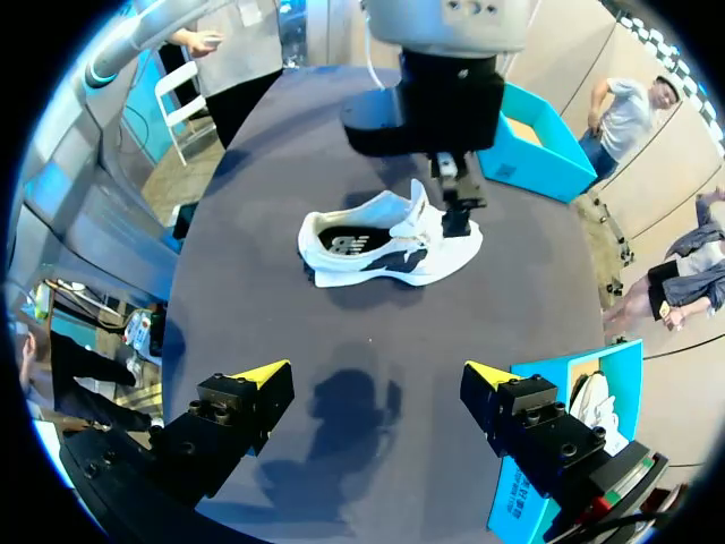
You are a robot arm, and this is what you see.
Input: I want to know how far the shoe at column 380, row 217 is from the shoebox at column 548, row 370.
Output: 42.0 centimeters
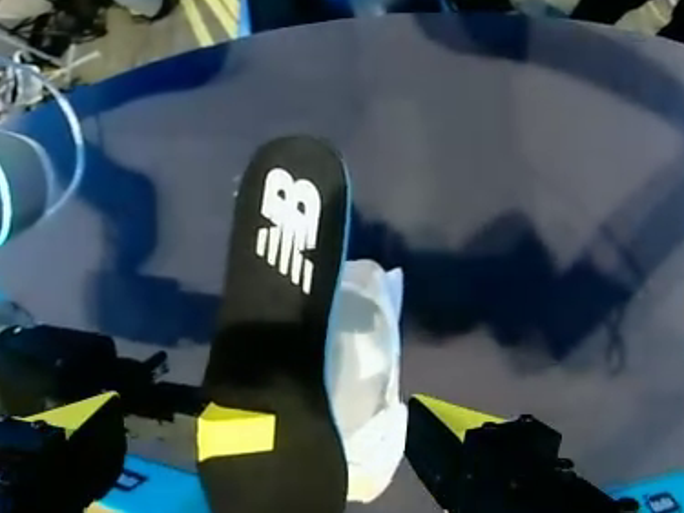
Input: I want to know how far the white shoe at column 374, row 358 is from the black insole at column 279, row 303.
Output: 24.0 centimeters
